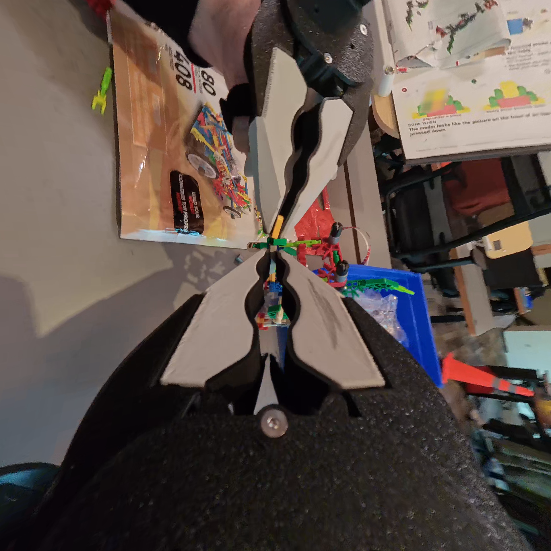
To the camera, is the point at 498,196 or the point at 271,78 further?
the point at 498,196

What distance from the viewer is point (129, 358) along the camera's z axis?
70 mm

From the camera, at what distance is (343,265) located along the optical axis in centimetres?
16.9

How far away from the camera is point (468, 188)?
1.25m

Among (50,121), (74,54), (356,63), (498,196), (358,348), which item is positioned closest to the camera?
(358,348)

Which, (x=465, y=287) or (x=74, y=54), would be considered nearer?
(x=74, y=54)

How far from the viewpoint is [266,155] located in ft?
0.43

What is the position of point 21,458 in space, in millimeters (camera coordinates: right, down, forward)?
(-172, 124, 157)

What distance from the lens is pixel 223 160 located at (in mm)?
306

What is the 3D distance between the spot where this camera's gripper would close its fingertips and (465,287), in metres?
1.67

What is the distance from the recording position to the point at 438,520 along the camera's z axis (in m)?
0.04

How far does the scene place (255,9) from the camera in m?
0.16

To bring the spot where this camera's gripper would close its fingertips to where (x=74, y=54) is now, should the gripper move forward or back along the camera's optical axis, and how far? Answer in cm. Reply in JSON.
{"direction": "forward", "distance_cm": 6.8}

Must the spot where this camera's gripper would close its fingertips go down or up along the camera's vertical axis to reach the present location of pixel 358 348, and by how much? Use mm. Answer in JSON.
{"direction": "down", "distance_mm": 38}

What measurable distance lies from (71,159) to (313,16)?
0.22 meters

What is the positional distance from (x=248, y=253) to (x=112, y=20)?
0.916 ft

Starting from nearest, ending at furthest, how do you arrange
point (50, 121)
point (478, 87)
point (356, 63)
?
point (356, 63)
point (50, 121)
point (478, 87)

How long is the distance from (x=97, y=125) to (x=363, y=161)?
595 mm

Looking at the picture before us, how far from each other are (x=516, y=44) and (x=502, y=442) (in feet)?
11.92

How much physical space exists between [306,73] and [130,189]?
0.581 ft

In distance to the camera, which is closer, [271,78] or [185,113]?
[271,78]

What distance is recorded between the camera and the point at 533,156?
94.2 centimetres

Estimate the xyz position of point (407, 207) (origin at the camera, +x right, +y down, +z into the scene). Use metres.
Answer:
(0.792, -0.410, 1.392)

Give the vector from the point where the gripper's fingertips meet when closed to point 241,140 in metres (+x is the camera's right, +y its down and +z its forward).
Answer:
(-0.024, -0.079, 0.009)

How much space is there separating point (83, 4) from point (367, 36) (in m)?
0.29

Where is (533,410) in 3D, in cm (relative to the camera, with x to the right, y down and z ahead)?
(302.4, 158.3, 270.5)

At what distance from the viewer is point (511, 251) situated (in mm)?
1544
